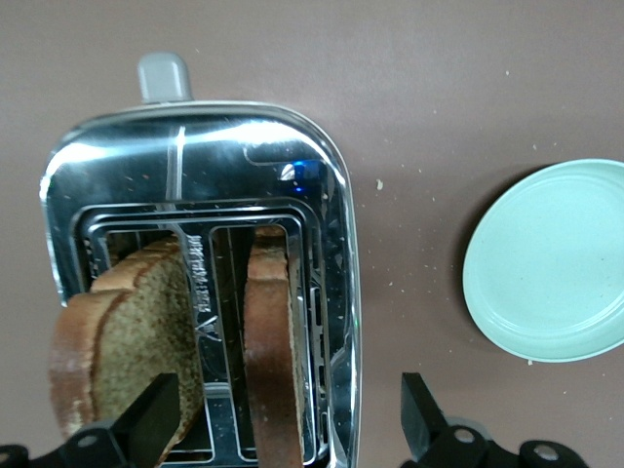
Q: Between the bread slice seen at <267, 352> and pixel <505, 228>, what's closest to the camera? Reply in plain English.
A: That's the bread slice seen at <267, 352>.
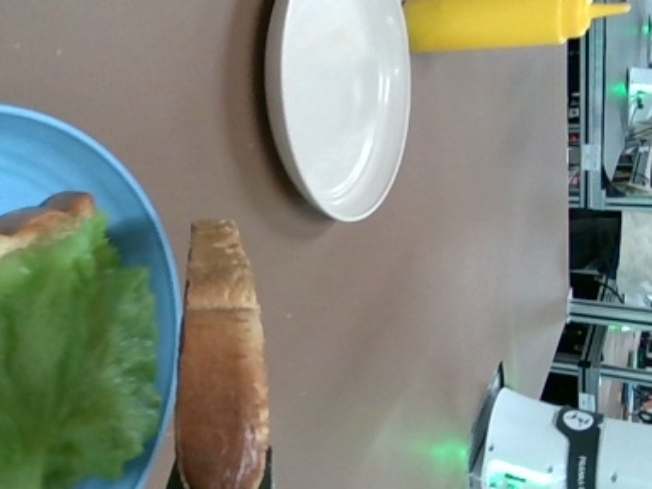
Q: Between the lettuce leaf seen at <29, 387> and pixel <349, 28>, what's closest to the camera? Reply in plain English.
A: That's the lettuce leaf seen at <29, 387>.
